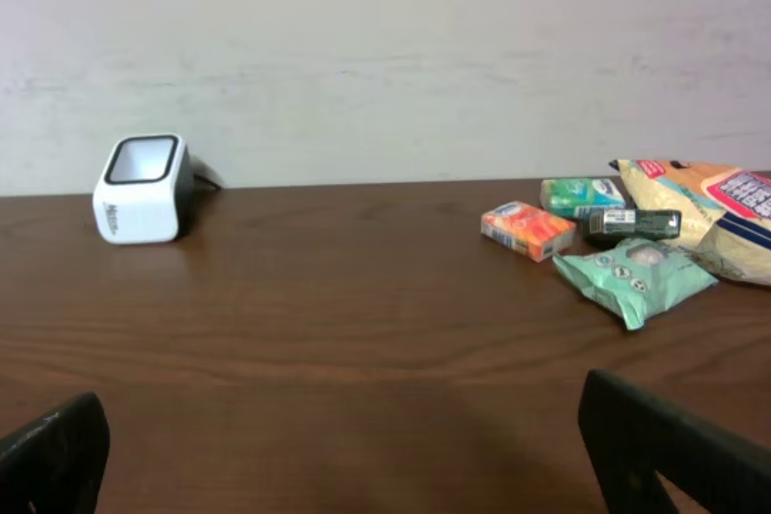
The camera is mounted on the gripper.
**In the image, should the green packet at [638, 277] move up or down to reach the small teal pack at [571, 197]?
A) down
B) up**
B

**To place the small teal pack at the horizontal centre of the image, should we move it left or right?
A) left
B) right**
A

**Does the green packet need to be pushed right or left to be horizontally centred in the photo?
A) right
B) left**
B

